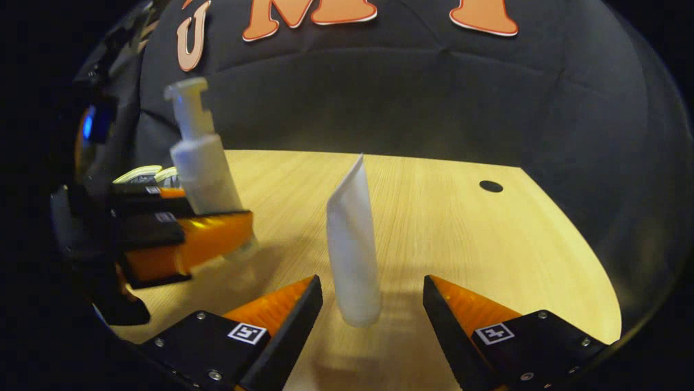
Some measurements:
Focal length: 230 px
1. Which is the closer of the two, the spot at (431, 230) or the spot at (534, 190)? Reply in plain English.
The spot at (431, 230) is closest.
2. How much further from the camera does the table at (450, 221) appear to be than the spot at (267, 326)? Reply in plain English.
0.216 m more distance.
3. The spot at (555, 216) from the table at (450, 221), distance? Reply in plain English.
I'd say 0.222 m.
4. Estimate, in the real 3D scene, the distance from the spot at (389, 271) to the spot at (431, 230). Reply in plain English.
Approximately 0.100 m.
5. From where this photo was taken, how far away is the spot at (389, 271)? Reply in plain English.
Looks like 0.231 m.
